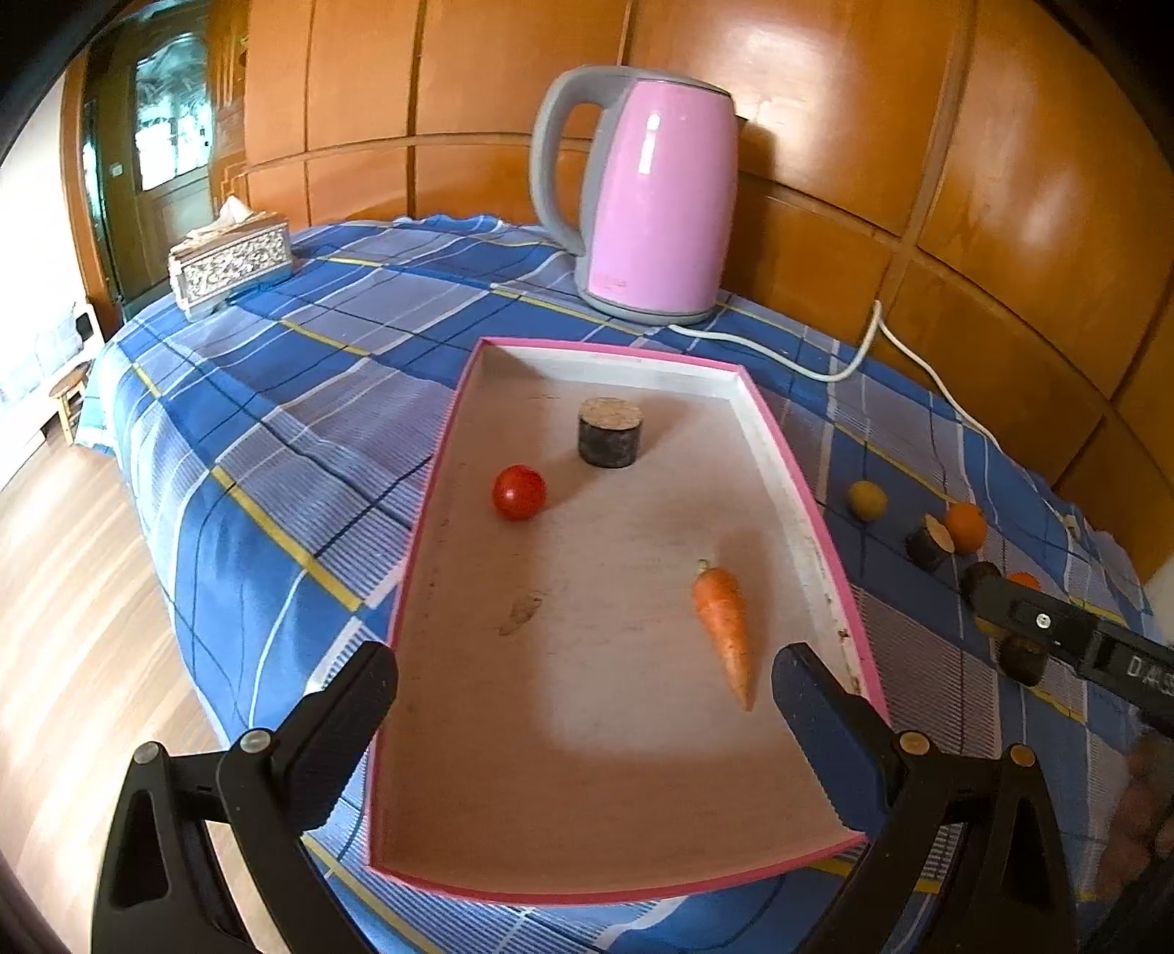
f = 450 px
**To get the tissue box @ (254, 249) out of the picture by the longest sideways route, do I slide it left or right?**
Right.

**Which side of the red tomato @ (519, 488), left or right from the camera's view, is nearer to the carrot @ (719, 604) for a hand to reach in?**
Right.

